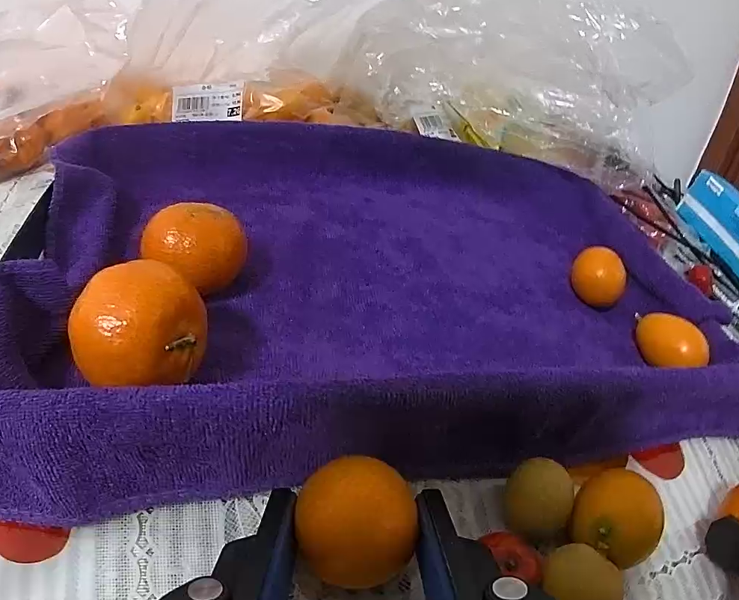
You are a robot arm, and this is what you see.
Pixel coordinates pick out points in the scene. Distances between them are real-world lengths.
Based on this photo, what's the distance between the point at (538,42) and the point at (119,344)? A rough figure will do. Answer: Best guess: 11 inches.
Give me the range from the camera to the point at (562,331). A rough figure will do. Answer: Maybe 8 inches.
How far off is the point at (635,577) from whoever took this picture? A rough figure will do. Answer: 5 inches from the camera.
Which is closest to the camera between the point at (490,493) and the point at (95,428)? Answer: The point at (95,428) is nearer the lens.
